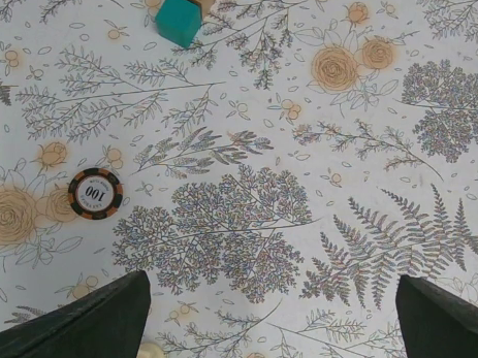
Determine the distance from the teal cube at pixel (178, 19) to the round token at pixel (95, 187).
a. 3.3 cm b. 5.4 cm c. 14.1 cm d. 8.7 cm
c. 14.1 cm

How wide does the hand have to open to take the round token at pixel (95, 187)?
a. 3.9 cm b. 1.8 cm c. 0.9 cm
a. 3.9 cm

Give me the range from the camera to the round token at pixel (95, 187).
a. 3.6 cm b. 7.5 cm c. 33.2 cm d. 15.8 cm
c. 33.2 cm

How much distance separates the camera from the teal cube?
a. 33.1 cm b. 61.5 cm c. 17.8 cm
a. 33.1 cm

